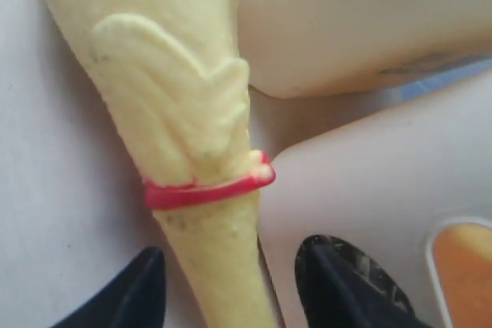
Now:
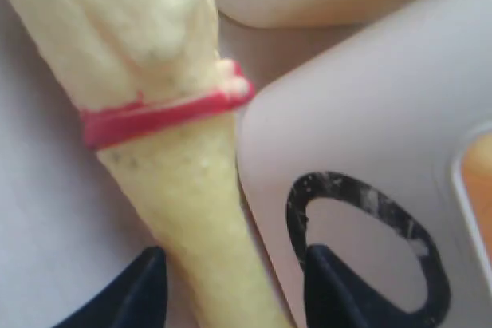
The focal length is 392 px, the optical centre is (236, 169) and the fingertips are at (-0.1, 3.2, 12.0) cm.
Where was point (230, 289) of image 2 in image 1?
out of view
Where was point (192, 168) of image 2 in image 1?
[225, 232]
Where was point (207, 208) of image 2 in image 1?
[235, 264]
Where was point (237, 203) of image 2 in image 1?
[256, 260]
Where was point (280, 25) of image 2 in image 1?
[298, 96]
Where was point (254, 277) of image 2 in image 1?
[266, 322]
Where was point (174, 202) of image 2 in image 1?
[209, 257]
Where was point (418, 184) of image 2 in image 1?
[400, 257]
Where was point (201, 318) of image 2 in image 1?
out of view
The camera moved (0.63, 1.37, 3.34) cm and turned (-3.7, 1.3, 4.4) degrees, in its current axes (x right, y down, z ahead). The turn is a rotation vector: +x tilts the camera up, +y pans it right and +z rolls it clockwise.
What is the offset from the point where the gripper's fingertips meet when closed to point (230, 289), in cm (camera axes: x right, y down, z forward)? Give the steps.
Match in image 1: out of view, so can't triangulate
Estimated depth ≈ 12.1 cm
Right of the camera = (x − centre x) × depth / focal length = (230 − 236) × 12.1 / 392 = -0.2 cm
Down from the camera = (y − centre y) × depth / focal length = (289 − 169) × 12.1 / 392 = 3.7 cm
From the fingertips = (right, down, depth) − fingertips = (-0.2, 3.7, 12.1) − (-0.1, 3.2, 12.0) = (-0.1, 0.5, 0.1) cm
Between the fingers? yes
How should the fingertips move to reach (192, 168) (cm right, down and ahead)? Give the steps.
Match in image 1: (225, 232)
Lens distortion: small
With the camera's turn undone = (225, 232) rotated by (3.7, -1.3, -4.4) degrees = (220, 207)
Parallax in y = 207 − 168 = 39 px
Pixels from centre = 207 − 169 = 38 px
Depth = (focal length × move down − pixels from centre × move ahead) / parallax = (392 × 1.37 − 38 × 3.34) / 39 = (537.04 − 126.92) / 39 = 410.12 / 39 = 10.5 cm
Right of the camera = (x − centre x) × depth / focal length = (192 − 236) × 10.5 / 392 = -1.2 cm
Down from the camera = (y − centre y) × depth / focal length = (168 − 169) × 10.5 / 392 = 0.0 cm
From the fingertips = (right, down, depth) − fingertips = (-1.2, 0.0, 10.5) − (-0.1, 3.2, 12.0) = (-1.1, -3.2, -1.5) cm
Between the fingers? no
